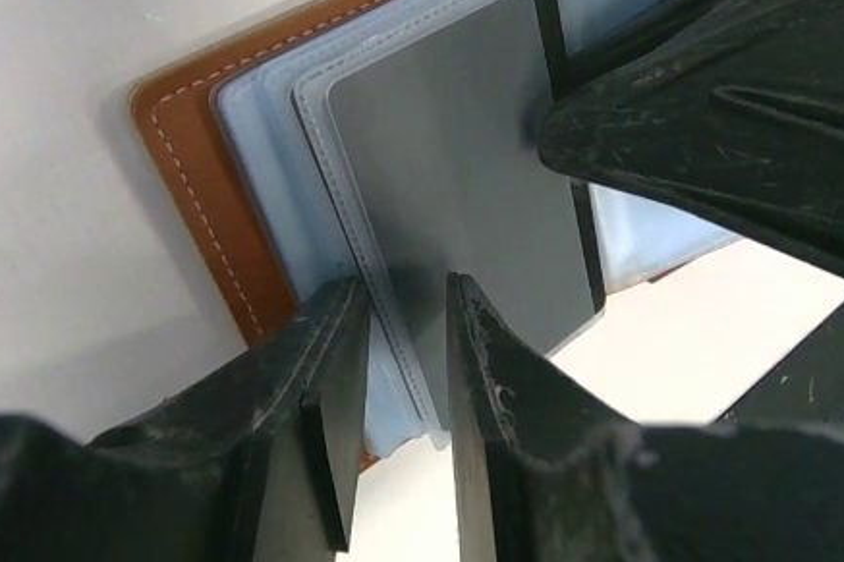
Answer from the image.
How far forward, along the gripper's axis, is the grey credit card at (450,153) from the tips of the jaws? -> 0.8 inches in the pointing direction.
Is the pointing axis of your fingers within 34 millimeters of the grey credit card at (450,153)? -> Yes
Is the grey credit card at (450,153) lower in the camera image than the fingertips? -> No.
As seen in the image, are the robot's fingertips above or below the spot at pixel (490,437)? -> The robot's fingertips appear above the spot at pixel (490,437) in the image.
